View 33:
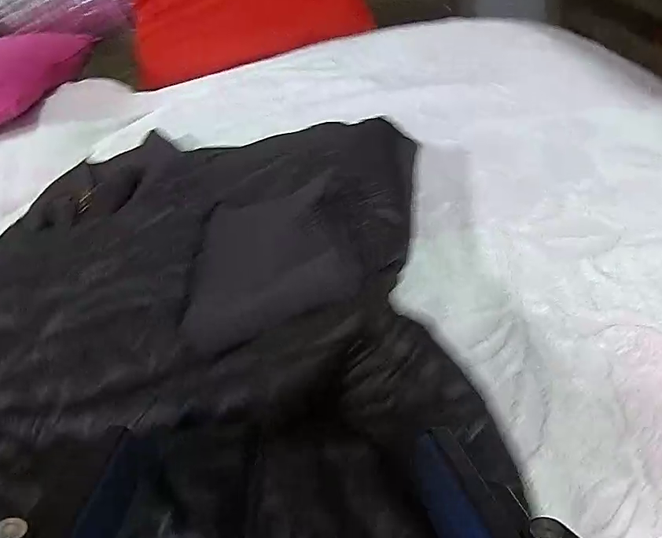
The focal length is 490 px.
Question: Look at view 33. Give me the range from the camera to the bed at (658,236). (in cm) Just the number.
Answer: 24.5

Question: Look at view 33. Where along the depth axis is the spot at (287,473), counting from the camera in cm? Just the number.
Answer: 17.1

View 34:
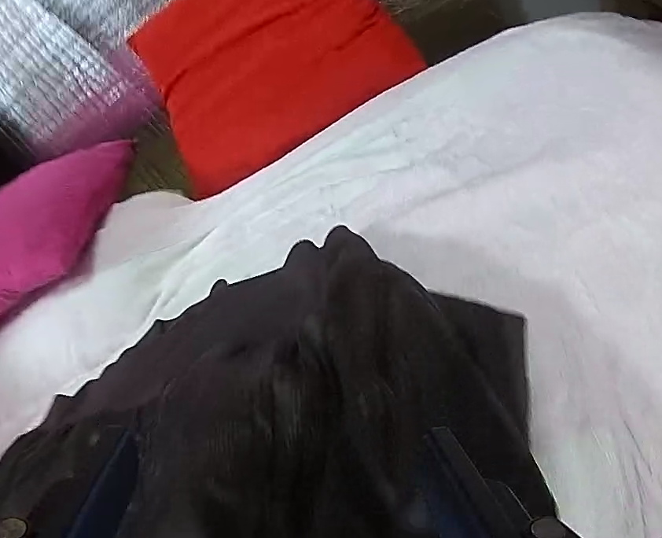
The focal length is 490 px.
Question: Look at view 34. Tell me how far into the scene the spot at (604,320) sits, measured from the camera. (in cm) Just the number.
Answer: 23.5

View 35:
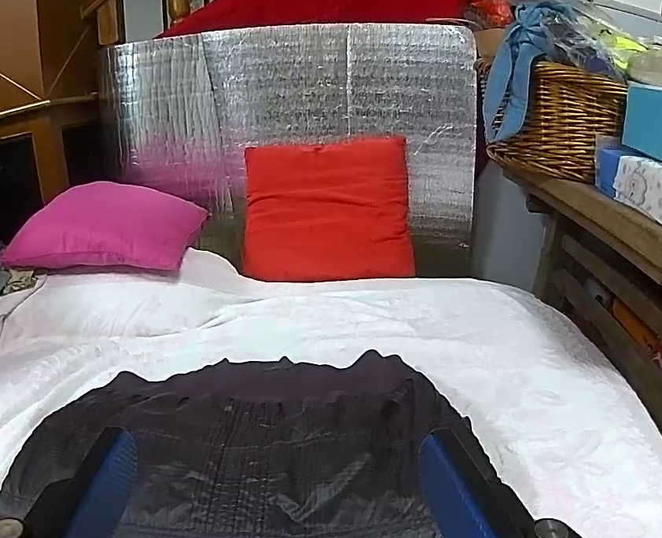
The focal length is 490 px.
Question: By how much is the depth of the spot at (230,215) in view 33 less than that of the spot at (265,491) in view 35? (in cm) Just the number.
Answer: 13.5

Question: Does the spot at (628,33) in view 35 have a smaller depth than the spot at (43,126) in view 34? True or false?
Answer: True.

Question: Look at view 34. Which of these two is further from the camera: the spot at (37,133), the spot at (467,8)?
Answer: spot at (37,133)

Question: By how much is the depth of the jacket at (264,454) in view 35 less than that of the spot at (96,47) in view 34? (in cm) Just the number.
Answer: 32.3

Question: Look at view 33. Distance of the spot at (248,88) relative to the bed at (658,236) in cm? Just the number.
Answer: 46.4

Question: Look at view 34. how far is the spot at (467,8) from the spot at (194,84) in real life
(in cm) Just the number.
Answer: 48.1

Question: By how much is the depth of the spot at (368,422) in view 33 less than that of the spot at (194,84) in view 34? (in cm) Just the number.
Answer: 52.3

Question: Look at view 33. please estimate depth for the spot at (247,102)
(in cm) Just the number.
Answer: 51.5

